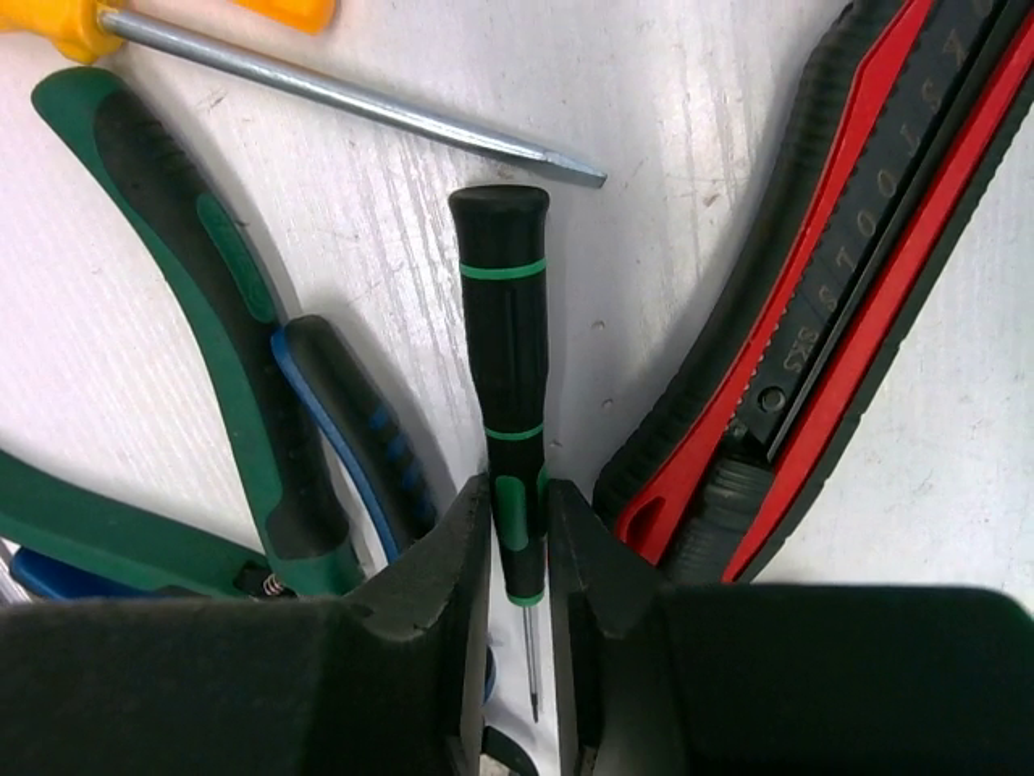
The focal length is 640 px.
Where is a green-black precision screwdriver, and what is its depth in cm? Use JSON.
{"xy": [501, 219], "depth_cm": 10.6}
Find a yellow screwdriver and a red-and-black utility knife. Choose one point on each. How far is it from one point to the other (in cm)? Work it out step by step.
Yellow screwdriver: pixel (88, 31), depth ~ 10.8 cm
Red-and-black utility knife: pixel (916, 89), depth ~ 9.5 cm
Gap across the image ~ 13.5 cm
Depth gap = 10.8 - 9.5 = 1.3 cm
Total distance = sqrt(gap across the image**2 + depth gap**2) = sqrt(13.5**2 + 1.3**2) = 13.6 cm
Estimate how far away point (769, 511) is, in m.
0.126
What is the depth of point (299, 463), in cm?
13.9
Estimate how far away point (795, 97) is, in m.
0.108
